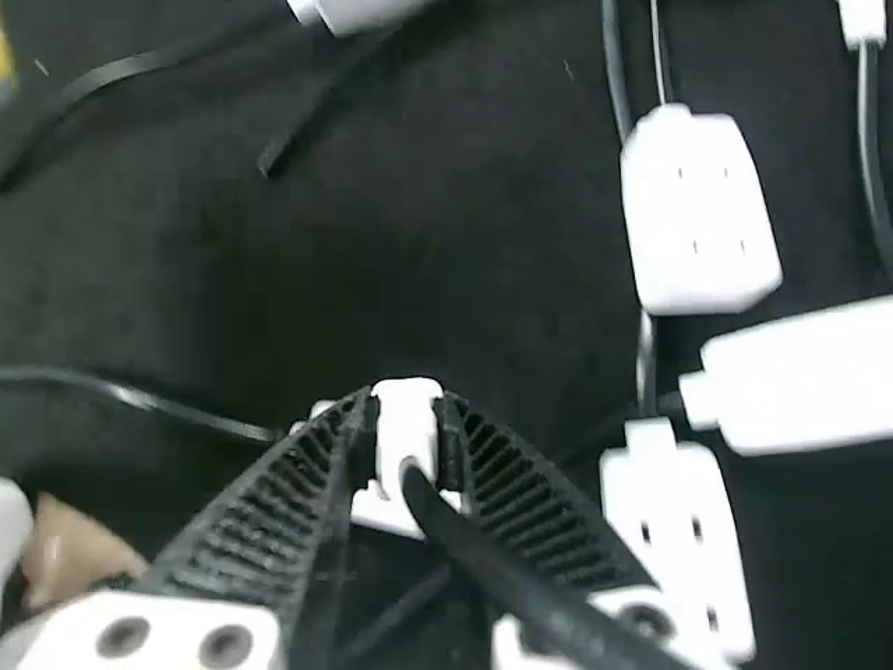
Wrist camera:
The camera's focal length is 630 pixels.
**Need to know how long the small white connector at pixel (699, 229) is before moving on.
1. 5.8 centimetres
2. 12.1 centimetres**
1

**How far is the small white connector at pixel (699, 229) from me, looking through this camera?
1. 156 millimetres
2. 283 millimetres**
1

